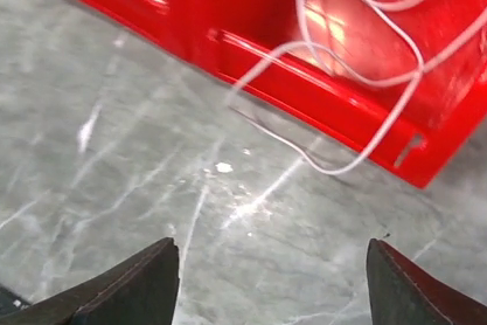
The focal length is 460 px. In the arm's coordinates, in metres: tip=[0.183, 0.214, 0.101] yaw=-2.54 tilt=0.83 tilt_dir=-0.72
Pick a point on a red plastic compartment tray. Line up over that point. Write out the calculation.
Red plastic compartment tray: at (213, 0)
Spot straight below the gripper: (326, 214)
Error right in the image: about -0.032 m
Error up in the image: about 0.090 m
Image right, in the arm's axes = (cos(yaw), sin(yaw)) = (cos(-2.54), sin(-2.54)) = (-0.824, -0.566)
Image up, in the arm's axes = (-sin(yaw), cos(yaw)) = (0.566, -0.824)
Move = error right * image right + error up * image up = -0.032 * (-0.824, -0.566) + 0.090 * (0.566, -0.824) = (0.077, -0.056) m
Goal = tip + move = (0.183, 0.214) + (0.077, -0.056) = (0.260, 0.158) m
Length of the move = sqrt(0.077^2 + (-0.056)^2) = 0.095 m
Already lined up (within 0.02 m)? 0.095 >= 0.02, so no
